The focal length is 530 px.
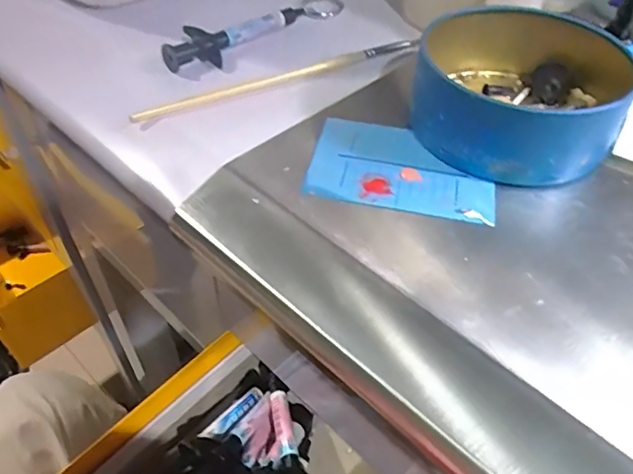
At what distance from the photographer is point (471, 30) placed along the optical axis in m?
0.285

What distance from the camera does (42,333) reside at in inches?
28.47

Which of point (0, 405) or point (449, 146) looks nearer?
point (449, 146)

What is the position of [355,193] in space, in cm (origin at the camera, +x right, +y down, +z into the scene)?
(1.7, -1.9, 23.2)

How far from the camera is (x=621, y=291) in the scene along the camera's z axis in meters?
0.199

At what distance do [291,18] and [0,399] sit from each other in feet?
1.382

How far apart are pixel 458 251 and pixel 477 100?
63 mm

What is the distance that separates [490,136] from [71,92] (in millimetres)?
504

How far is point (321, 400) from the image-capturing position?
0.324 m

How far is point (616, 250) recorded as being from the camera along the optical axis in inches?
8.33

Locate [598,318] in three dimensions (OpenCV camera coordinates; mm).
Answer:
(101, 29, 191)

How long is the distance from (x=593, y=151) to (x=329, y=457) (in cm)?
22.9

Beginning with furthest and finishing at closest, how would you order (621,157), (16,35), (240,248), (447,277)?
(16,35) → (621,157) → (240,248) → (447,277)

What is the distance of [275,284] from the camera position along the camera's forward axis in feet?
0.679

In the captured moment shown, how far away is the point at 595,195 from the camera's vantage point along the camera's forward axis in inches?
9.22

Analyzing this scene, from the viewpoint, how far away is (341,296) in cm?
19.8

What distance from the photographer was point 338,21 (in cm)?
35.9

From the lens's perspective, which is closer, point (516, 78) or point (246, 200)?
point (246, 200)

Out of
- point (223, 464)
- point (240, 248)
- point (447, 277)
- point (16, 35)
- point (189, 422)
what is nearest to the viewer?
point (447, 277)

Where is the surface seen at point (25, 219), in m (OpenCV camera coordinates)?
(-0.451, -0.027, 0.827)

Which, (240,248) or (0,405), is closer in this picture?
(240,248)

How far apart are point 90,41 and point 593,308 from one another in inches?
16.91

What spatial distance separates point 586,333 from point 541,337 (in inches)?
0.66
